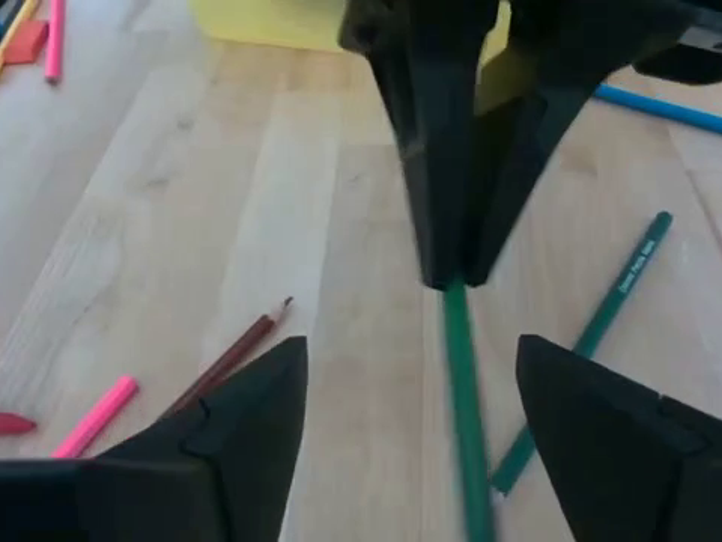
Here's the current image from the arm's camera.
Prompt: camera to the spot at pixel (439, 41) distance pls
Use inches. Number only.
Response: 4.3

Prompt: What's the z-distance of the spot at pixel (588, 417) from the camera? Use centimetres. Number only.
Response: 7.7

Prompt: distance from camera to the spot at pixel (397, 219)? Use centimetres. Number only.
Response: 24.7

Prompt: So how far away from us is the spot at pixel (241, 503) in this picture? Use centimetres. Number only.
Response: 6.6

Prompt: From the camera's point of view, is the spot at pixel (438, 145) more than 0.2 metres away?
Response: No.

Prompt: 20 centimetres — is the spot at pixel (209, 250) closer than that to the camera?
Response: No.

